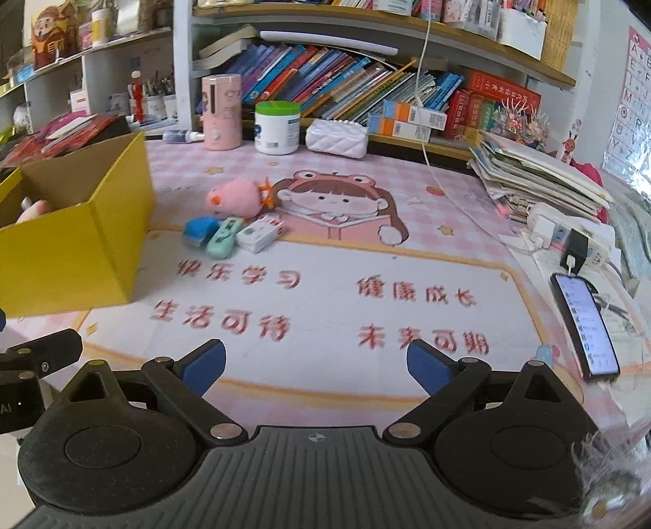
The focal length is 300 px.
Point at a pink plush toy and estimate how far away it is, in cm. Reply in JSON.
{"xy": [234, 197], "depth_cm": 36.8}
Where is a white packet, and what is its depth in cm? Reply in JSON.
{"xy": [261, 234], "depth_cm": 35.0}
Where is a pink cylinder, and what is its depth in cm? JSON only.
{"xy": [222, 112], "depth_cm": 54.4}
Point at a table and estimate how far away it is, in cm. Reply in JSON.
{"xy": [326, 261], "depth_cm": 34.7}
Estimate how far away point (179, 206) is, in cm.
41.8
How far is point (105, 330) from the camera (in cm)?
24.4
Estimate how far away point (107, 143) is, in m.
0.331
